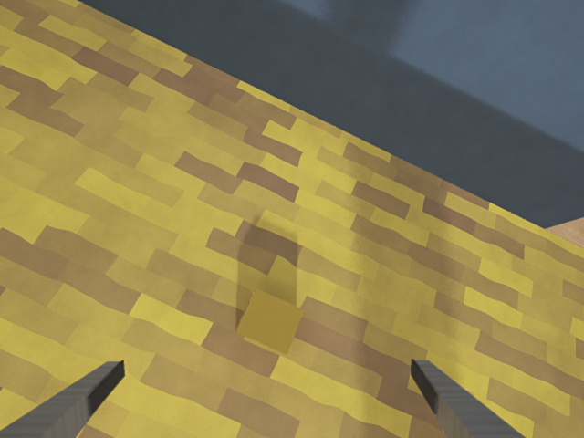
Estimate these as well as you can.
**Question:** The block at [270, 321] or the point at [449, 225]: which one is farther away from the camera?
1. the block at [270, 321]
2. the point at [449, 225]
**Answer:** 2. the point at [449, 225]

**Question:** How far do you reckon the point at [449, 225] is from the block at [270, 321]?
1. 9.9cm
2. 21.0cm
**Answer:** 2. 21.0cm

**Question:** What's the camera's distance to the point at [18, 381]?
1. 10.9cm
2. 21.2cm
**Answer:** 2. 21.2cm

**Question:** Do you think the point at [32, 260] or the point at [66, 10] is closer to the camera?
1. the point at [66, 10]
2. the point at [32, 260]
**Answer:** 2. the point at [32, 260]

